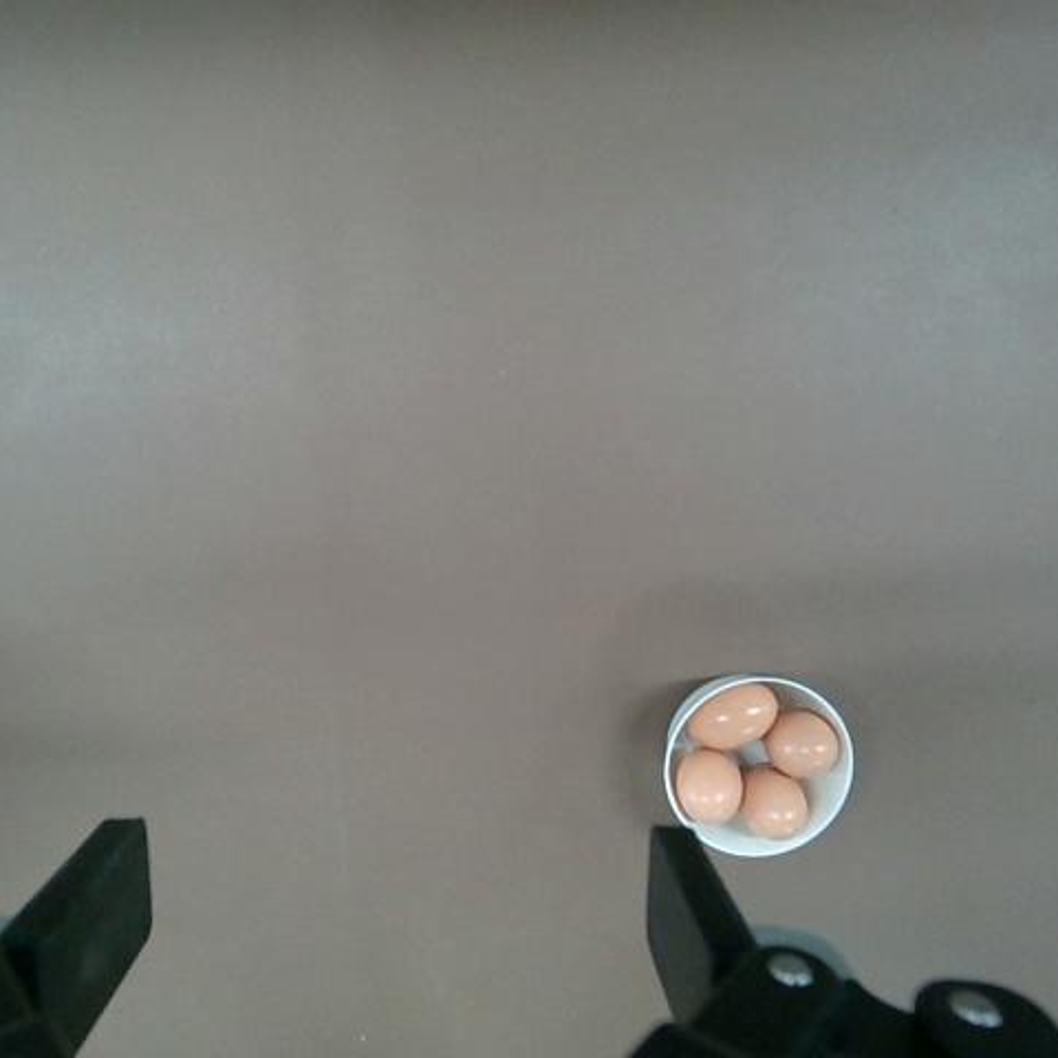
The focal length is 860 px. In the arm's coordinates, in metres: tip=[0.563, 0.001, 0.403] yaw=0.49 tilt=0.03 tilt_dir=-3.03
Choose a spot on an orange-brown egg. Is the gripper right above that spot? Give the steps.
Orange-brown egg: pixel (776, 805)
Spot straight below the gripper: (457, 558)
Error right in the picture ≈ 0.199 m
Error up in the picture ≈ -0.152 m
Picture right, in the arm's axes = (cos(yaw), sin(yaw)) = (cos(0.49), sin(0.49)) = (0.882, 0.471)
Picture up, in the arm's axes = (-sin(yaw), cos(yaw)) = (-0.471, 0.882)
Move = error right · picture right + error up · picture up = 0.199 · (0.882, 0.471) + (-0.152) · (-0.471, 0.882) = (0.247, -0.040) m
Goal = tip + move = (0.563, 0.001) + (0.247, -0.040) = (0.810, -0.039) m
Length of the move = √(0.247² + (-0.040)²) = 0.250 m
Lined up (within 0.02 m)? 0.250 ≥ 0.02, so no
